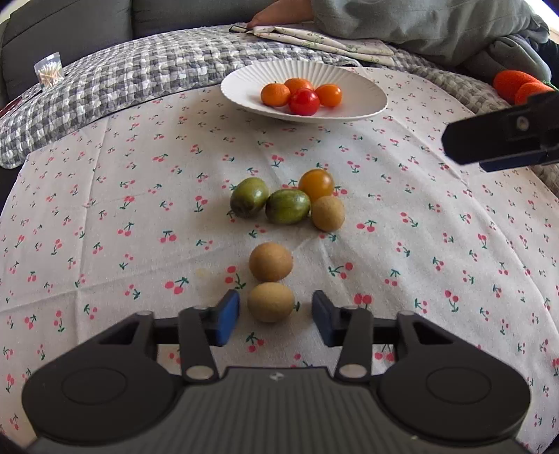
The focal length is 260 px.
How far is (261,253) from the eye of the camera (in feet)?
0.531

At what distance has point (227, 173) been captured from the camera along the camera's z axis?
237mm

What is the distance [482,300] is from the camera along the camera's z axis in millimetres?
158

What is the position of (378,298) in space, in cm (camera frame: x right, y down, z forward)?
(7.0, 4.4, 16.5)

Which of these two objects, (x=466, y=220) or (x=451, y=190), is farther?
(x=451, y=190)

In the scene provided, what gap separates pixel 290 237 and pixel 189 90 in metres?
0.318

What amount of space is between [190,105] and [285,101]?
14.1 centimetres

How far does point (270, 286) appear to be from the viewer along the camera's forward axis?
147 millimetres

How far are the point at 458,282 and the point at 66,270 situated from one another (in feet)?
1.086

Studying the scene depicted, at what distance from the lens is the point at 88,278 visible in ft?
0.555

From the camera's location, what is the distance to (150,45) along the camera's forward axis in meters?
0.448

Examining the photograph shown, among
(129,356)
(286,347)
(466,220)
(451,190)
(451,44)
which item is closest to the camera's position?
(129,356)

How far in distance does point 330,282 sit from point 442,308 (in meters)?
0.089

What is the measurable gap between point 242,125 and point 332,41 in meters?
0.326

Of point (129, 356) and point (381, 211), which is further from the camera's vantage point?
point (381, 211)

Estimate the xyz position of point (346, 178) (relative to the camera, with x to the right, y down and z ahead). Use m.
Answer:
(0.067, -0.054, 0.239)

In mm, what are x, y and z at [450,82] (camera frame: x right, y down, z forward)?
(360, -314, 377)

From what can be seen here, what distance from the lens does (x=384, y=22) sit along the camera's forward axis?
40.1 centimetres

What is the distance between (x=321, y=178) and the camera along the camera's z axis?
0.207 metres

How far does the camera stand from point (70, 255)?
180 millimetres

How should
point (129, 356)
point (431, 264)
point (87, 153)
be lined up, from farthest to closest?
1. point (87, 153)
2. point (431, 264)
3. point (129, 356)

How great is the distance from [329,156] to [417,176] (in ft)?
0.322

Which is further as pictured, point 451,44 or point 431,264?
point 451,44
